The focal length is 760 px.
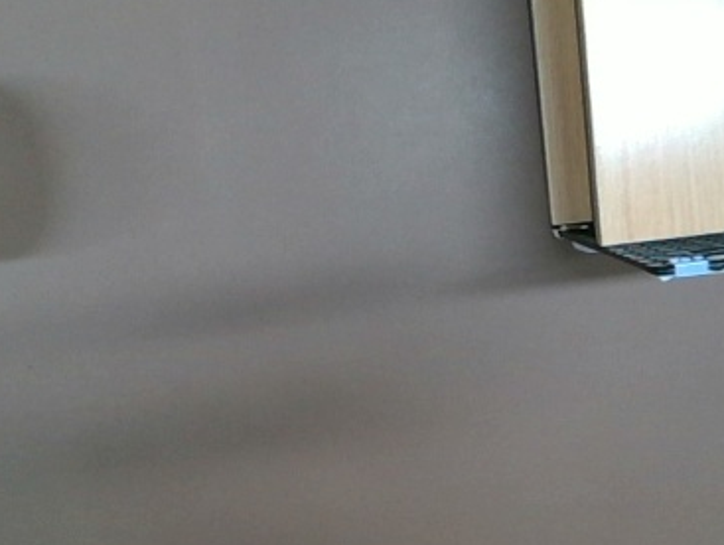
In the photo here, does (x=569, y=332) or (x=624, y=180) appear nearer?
(x=624, y=180)

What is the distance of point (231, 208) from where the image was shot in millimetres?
604

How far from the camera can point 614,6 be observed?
16.65 inches

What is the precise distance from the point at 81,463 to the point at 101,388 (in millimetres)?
69

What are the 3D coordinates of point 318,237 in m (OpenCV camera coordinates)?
(-0.033, -0.027, 0.603)

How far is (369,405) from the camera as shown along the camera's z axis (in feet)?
2.03

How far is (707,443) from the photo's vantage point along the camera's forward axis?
60.4 centimetres

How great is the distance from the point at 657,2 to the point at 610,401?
1.036 ft

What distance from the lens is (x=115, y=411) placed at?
0.63 meters

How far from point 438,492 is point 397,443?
0.06 m

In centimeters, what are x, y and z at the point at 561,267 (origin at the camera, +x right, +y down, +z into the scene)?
(15.7, -0.4, 59.4)

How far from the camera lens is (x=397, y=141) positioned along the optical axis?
59.0 cm

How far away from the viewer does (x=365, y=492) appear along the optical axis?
629mm

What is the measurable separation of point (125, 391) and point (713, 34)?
0.50m

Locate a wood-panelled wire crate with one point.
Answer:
(719, 28)

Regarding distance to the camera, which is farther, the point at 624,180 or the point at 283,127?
the point at 283,127

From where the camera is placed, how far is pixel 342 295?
1.995 ft

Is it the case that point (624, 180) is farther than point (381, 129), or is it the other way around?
point (381, 129)
